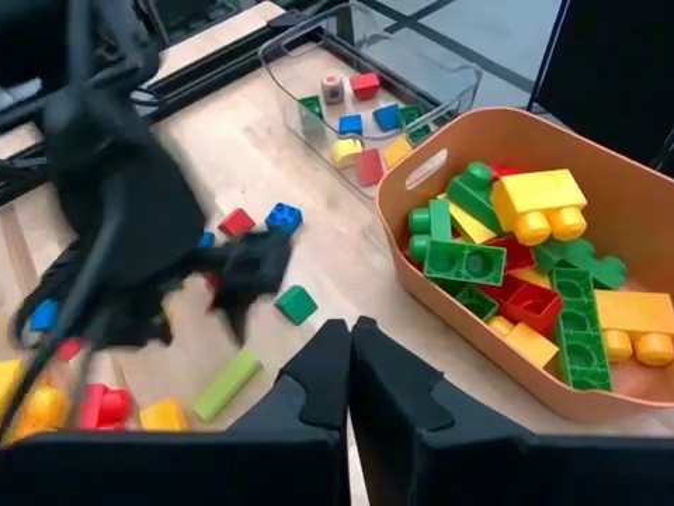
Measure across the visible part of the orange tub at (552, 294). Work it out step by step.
Real size ≈ 20.9 cm
Opposite edges: (514, 377), (617, 155)
Size in pixels = √((617 - 514)² + (377 - 155)²) = 245 px
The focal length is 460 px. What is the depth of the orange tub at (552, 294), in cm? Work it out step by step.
Depth = focal length × real size / size in pixels = 460 × 20.9 / 245 = 39.2 cm
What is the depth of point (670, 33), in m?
1.200
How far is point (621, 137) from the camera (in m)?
1.472
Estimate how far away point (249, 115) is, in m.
0.685
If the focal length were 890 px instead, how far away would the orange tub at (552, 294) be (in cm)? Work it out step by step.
Depth = focal length × real size / size in pixels = 890 × 20.9 / 245 = 75.9 cm
